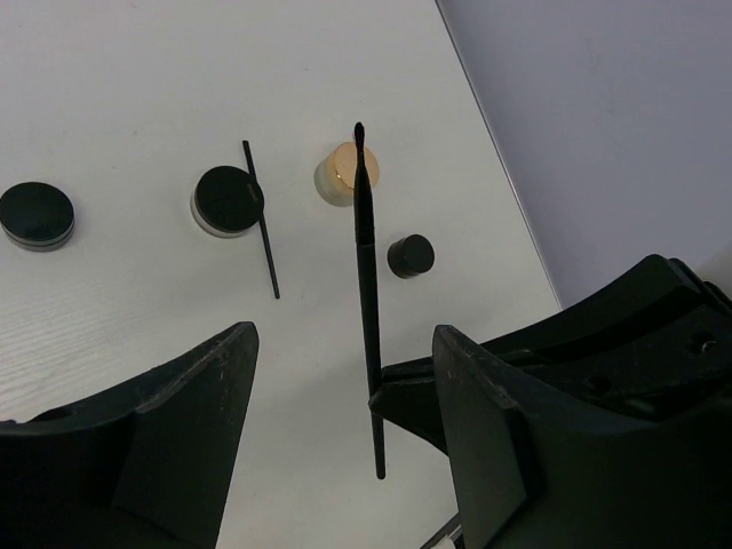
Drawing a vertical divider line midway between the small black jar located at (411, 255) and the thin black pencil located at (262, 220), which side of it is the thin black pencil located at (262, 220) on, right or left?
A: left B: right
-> A
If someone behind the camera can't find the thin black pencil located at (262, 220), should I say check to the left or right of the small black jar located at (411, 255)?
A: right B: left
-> B
